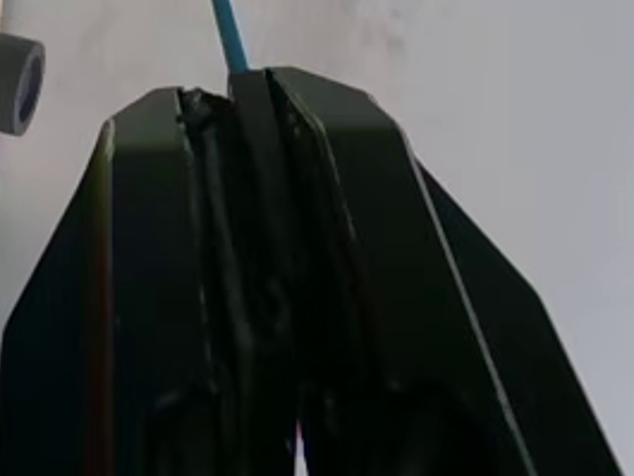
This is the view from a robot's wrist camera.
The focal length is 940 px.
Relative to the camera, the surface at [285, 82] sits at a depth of 82 millimetres.
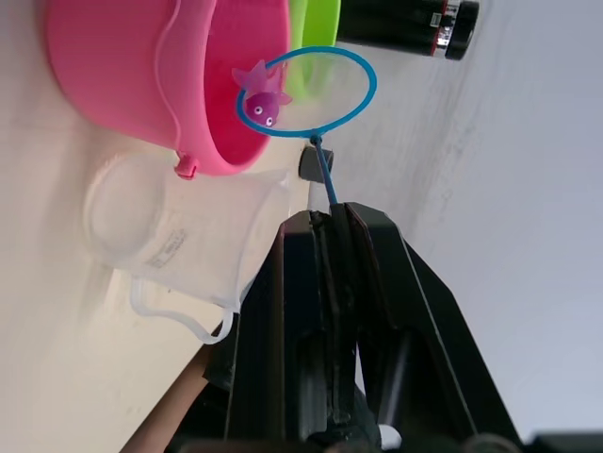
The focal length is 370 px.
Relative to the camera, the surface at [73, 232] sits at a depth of 245 millimetres.
